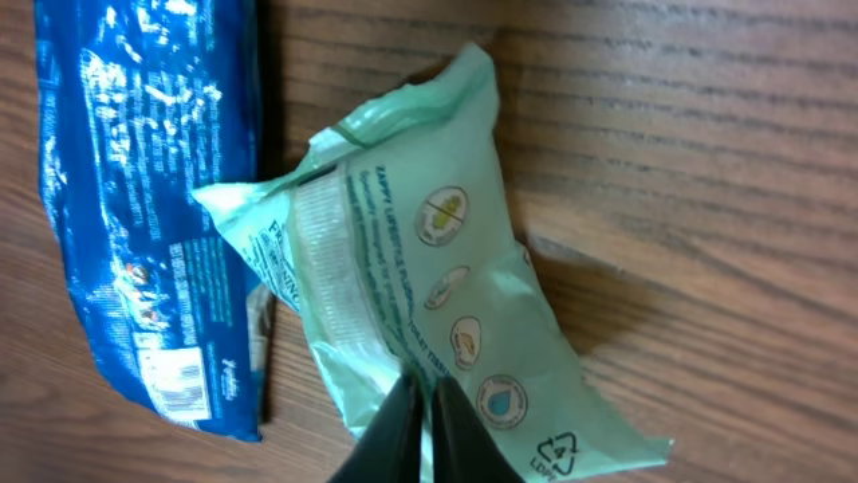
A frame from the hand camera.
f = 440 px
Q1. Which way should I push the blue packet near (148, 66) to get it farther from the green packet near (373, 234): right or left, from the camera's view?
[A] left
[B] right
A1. [A]

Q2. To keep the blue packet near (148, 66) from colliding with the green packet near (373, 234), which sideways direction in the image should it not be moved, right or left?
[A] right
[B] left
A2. [A]

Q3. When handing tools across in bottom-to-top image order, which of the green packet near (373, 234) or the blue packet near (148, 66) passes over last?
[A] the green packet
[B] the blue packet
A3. [B]

